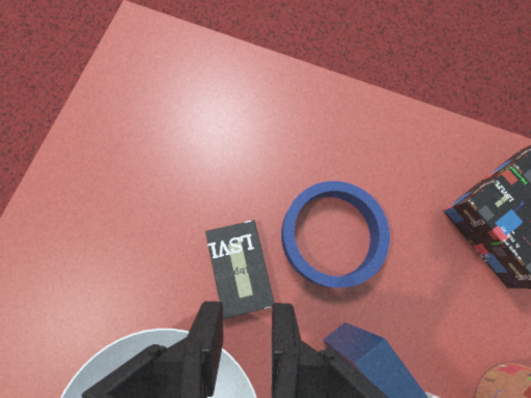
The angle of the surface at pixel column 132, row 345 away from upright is 27°.
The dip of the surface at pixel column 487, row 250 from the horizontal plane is 90°.
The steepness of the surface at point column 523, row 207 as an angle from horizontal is 0°.
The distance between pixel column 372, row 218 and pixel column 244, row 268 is 12.5 centimetres.
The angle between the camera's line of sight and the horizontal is 76°.
